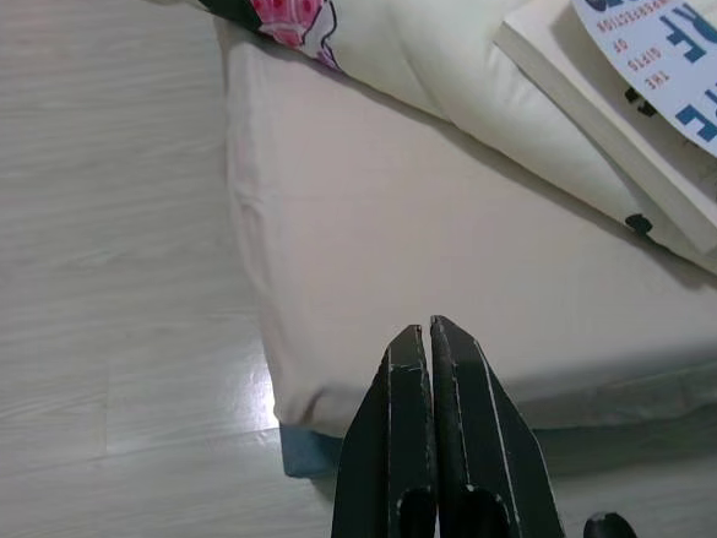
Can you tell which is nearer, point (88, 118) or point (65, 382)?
point (65, 382)

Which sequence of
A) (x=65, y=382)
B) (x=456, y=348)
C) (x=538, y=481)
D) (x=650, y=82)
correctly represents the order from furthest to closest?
(x=65, y=382) → (x=650, y=82) → (x=456, y=348) → (x=538, y=481)

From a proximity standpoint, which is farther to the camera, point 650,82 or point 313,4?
point 313,4

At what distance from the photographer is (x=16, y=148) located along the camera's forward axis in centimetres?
92.7

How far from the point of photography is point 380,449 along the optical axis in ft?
0.245

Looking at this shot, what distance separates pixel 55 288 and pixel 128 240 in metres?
0.139

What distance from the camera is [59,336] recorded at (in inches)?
31.92

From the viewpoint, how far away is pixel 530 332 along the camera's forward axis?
33.5 cm

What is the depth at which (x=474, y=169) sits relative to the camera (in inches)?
15.14

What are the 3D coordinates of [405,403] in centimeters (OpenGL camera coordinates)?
(0.8, -2.1, -7.9)

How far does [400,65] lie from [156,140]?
0.689m

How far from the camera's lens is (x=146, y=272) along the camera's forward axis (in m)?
0.839

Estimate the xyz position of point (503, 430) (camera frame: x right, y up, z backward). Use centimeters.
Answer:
(2.2, -2.5, -7.5)

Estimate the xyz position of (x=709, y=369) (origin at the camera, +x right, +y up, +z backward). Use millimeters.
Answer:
(252, -72, -351)

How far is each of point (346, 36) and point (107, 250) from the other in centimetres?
64.4

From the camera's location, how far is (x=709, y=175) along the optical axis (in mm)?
295

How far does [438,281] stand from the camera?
350 mm

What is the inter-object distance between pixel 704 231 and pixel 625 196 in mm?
50

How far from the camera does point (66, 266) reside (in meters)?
0.847

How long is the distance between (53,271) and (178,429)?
35.7 centimetres

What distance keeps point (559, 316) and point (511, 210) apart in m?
0.086

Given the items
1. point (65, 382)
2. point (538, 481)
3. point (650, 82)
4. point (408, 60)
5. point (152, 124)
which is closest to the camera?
point (538, 481)

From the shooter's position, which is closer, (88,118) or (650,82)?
(650,82)
